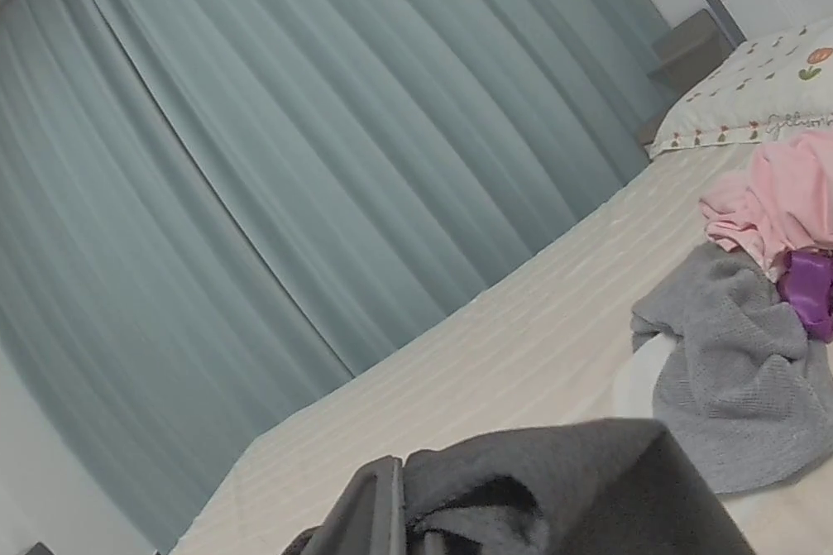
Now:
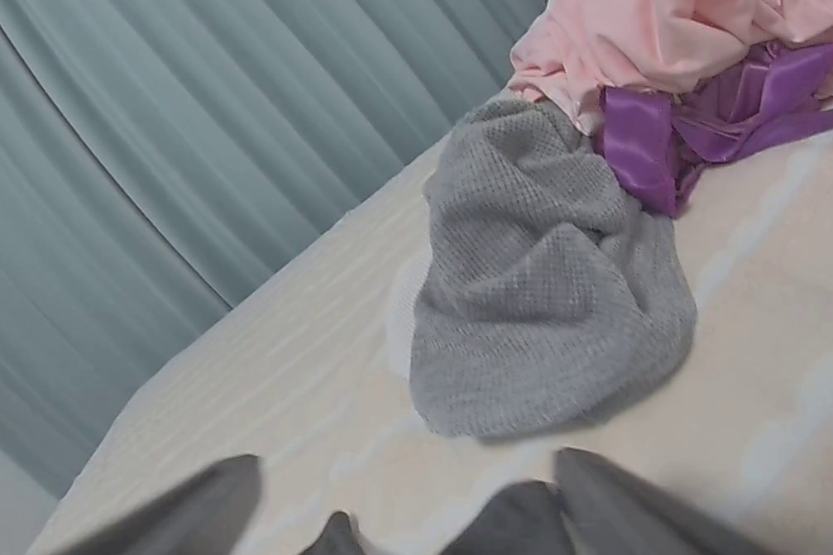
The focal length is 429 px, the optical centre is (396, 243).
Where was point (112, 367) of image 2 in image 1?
[220, 412]
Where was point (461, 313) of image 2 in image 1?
[703, 412]
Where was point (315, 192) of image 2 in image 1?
[437, 268]
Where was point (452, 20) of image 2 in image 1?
[573, 110]
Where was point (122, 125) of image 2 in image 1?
[259, 189]
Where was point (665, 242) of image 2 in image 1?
[823, 361]
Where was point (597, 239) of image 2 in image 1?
[791, 363]
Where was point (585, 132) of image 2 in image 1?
[773, 280]
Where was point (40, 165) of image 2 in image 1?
[174, 217]
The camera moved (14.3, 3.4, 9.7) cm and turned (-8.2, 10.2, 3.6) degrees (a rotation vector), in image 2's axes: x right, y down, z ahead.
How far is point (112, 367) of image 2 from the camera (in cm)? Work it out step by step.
Match in image 1: (220, 412)
Lens distortion: too large to triangulate
Estimated depth ≈ 148.5 cm
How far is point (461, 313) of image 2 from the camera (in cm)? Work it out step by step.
Match in image 1: (703, 412)
Lens distortion: too large to triangulate
Estimated depth ≈ 20.0 cm
